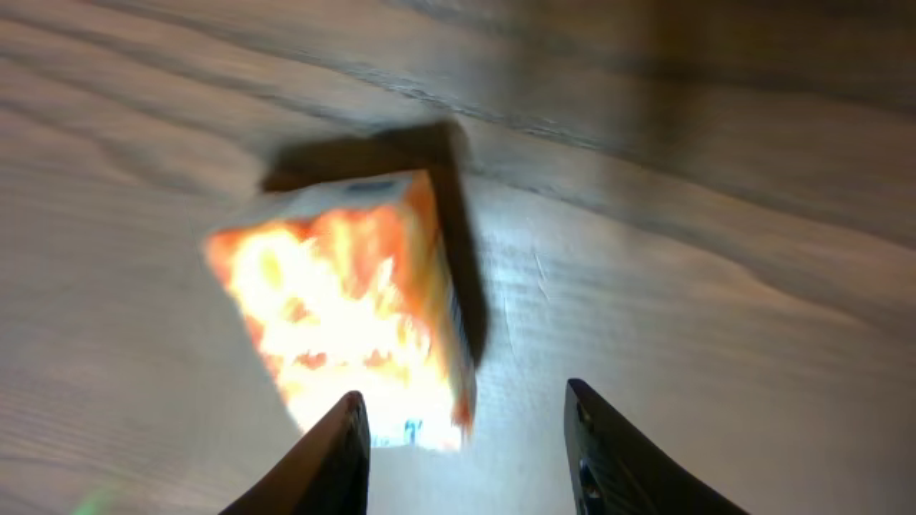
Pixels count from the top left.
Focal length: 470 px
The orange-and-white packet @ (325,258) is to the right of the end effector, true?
No
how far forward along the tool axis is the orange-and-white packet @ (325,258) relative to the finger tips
Around 2.2 centimetres to go.
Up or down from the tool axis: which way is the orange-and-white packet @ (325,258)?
Move the gripper up.
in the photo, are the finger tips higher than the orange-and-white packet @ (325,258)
No.
